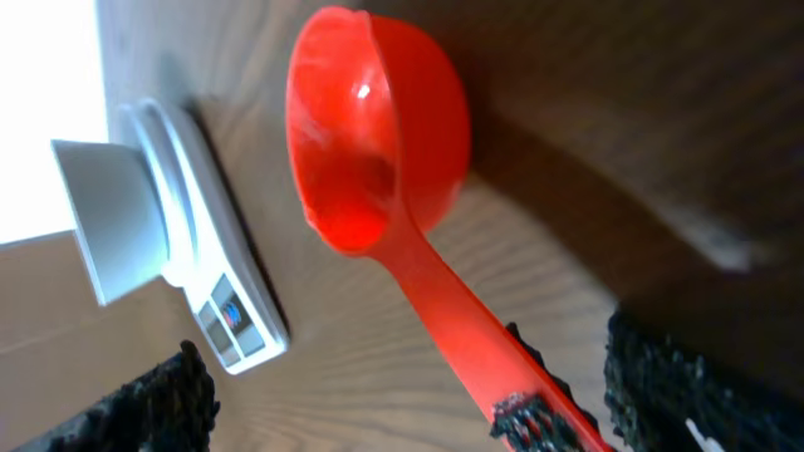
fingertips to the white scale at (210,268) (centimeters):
22.8
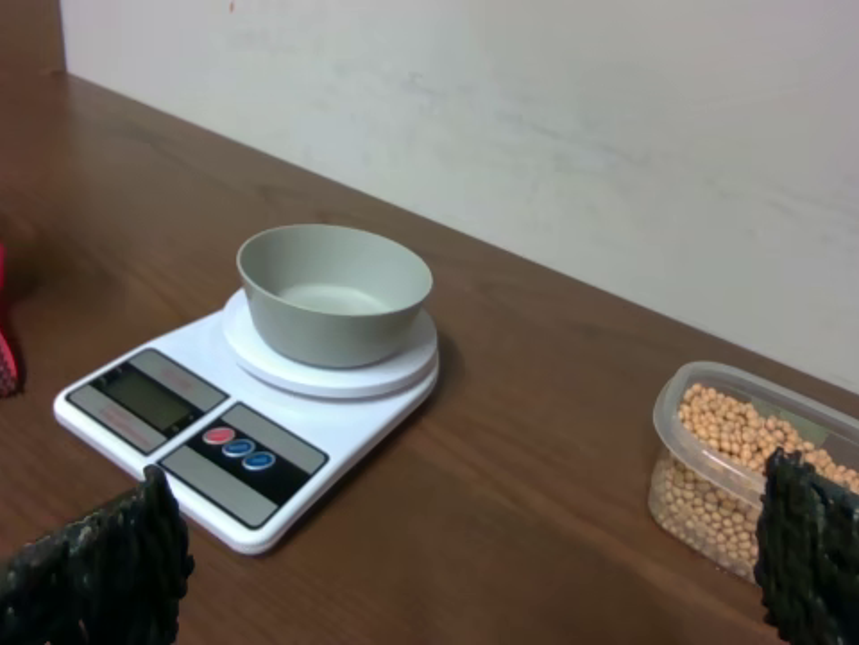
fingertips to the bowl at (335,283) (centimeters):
33.8
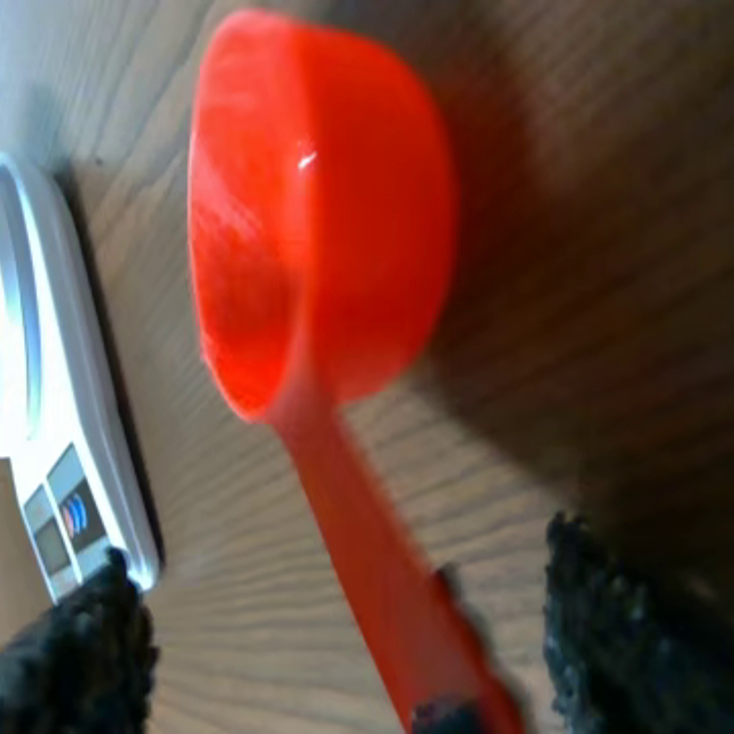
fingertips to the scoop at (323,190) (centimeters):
5.9
